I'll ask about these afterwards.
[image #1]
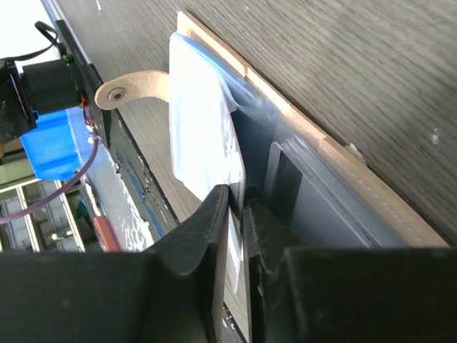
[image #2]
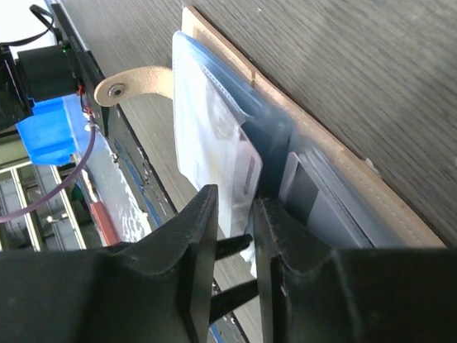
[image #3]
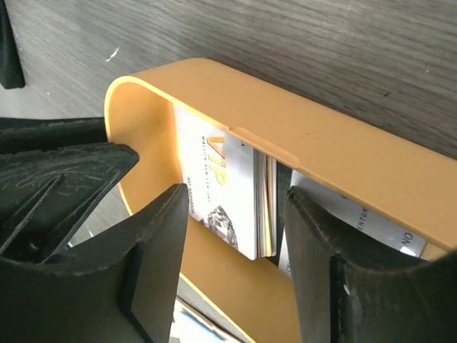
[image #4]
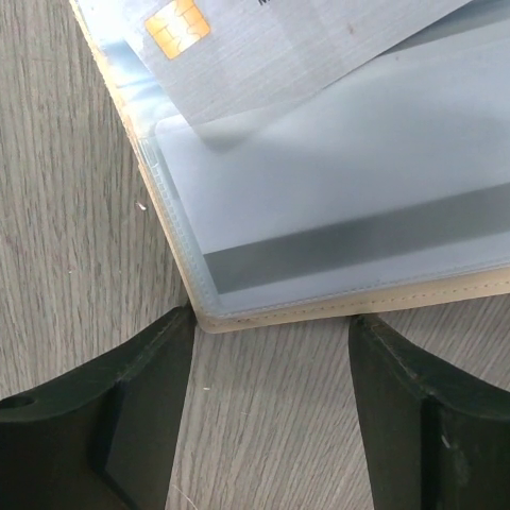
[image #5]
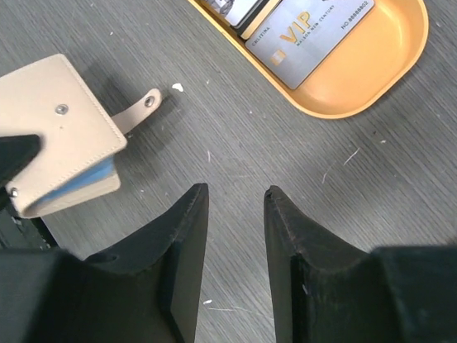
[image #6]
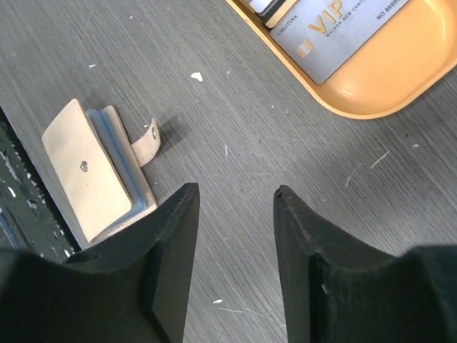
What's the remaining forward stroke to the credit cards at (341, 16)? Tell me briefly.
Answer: That'd be 143 millimetres.
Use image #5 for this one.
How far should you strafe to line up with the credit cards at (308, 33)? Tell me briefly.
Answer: Just about 54 millimetres right.
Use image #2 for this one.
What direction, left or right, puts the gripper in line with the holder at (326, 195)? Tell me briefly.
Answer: Hmm, right.
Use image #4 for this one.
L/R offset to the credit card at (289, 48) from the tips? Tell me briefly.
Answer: About 6 millimetres right.
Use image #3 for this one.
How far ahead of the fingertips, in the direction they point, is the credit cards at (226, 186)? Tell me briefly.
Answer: Roughly 12 millimetres ahead of the tips.
